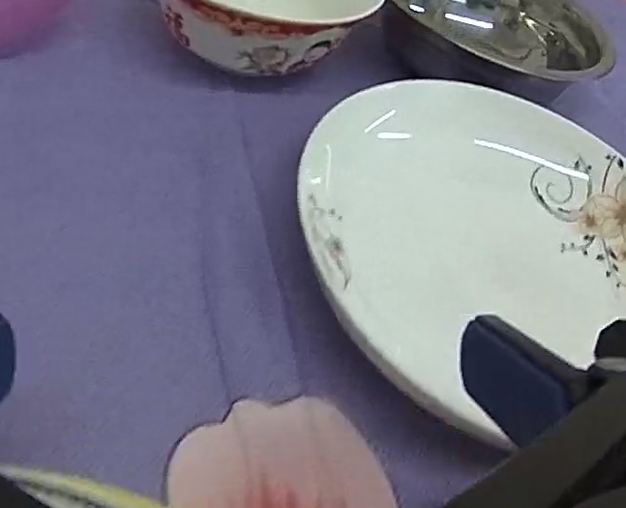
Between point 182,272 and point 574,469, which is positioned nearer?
point 574,469

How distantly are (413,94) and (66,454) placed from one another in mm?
195

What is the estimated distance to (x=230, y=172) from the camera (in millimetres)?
274

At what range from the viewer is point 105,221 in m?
0.240

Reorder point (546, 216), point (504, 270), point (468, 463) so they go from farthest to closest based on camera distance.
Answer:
1. point (546, 216)
2. point (504, 270)
3. point (468, 463)

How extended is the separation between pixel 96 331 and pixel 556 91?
240mm

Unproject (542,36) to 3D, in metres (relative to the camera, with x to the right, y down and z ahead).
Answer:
(0.131, -0.118, 0.379)

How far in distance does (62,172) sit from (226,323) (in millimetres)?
84

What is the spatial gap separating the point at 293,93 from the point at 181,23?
2.44 inches

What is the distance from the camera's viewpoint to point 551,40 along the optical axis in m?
0.376

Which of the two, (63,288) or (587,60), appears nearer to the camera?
(63,288)

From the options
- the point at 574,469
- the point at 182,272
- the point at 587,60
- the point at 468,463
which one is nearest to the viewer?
the point at 574,469

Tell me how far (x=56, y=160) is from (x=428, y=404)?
0.157 metres

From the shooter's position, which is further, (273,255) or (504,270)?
(504,270)

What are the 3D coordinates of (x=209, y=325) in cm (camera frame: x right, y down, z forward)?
(-3.2, 2.3, 22.4)

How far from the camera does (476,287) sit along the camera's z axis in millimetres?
264

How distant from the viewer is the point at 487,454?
0.717 feet

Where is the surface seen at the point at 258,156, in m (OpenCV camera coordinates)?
(-0.021, -0.039, 0.284)

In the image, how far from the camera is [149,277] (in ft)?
0.753

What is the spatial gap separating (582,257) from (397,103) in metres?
0.102

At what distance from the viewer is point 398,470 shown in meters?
0.207

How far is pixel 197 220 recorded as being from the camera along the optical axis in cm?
25.2

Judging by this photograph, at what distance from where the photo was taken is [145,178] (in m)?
0.259
